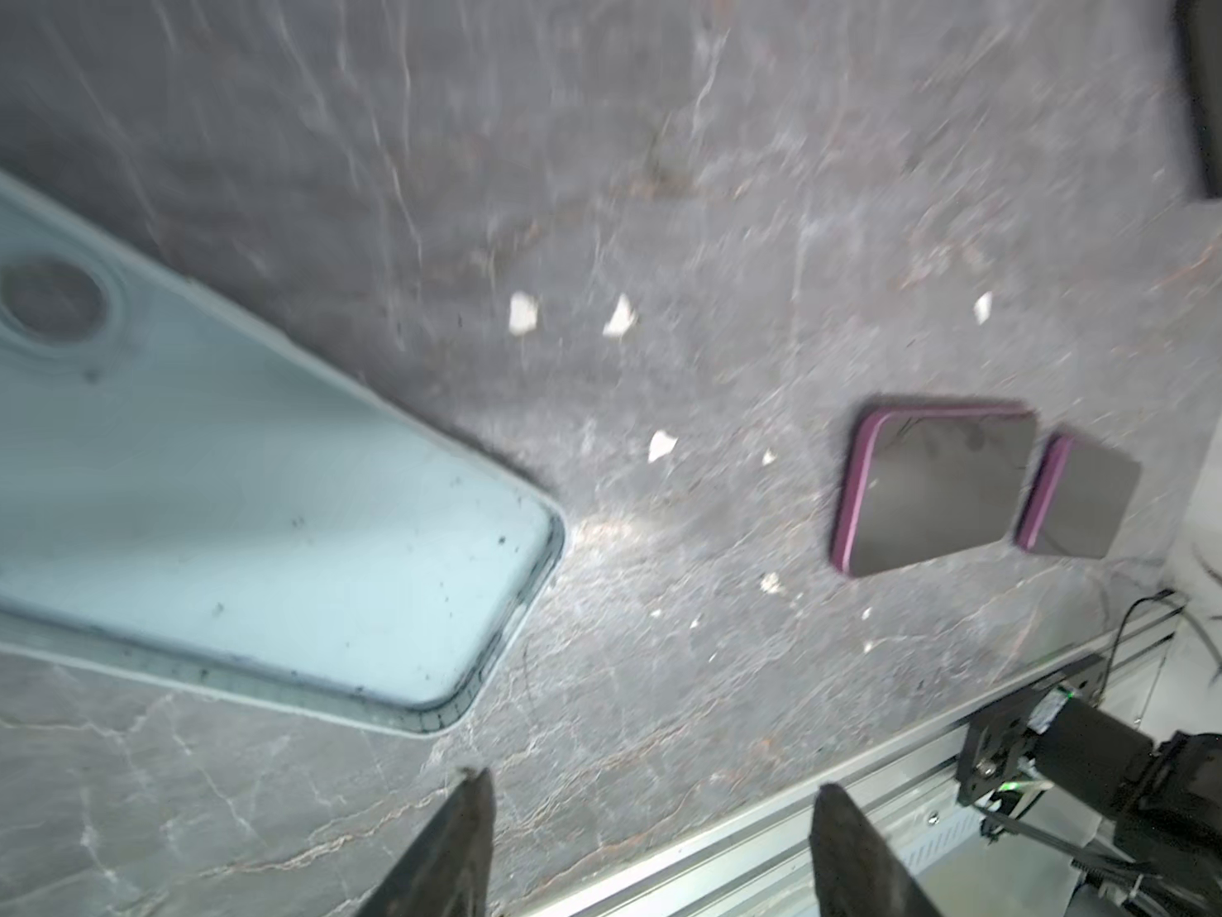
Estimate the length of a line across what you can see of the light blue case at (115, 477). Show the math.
Physical size ≈ 7.9 cm
Opposite edges: (18, 649), (219, 297)
Apparent size = sqrt((219 - 18)^2 + (649 - 297)^2) = 405 px
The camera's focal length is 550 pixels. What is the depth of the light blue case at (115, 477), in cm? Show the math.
Distance = focal length * physical size / apparent size = 550 * 7.9 / 405 = 10.7 cm
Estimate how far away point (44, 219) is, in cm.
9.9
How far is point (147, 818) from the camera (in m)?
0.14
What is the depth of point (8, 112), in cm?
9.4
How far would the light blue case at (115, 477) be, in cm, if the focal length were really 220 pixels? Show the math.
Distance = focal length * physical size / apparent size = 220 * 7.9 / 405 = 4.3 cm
